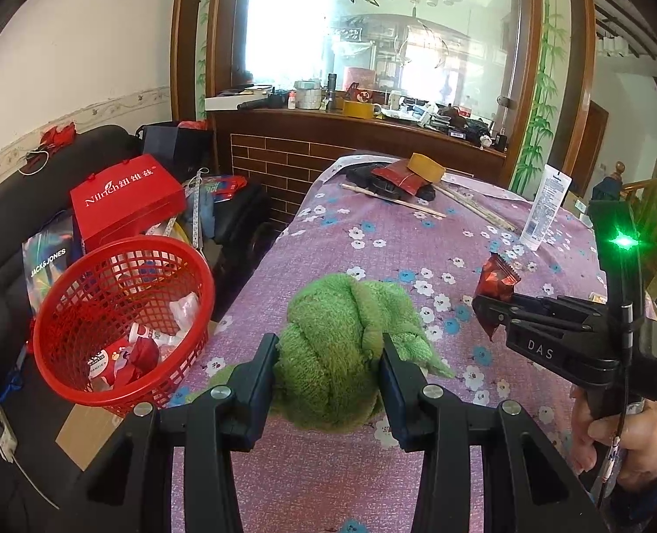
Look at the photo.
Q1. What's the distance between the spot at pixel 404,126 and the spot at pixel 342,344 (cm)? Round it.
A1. 85 centimetres

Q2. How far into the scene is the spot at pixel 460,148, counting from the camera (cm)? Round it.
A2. 74 centimetres

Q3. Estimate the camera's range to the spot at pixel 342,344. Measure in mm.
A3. 101 millimetres

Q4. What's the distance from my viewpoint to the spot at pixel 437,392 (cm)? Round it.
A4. 7 centimetres

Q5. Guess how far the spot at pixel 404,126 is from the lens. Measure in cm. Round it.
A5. 76 centimetres

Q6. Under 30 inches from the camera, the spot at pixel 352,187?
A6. Yes

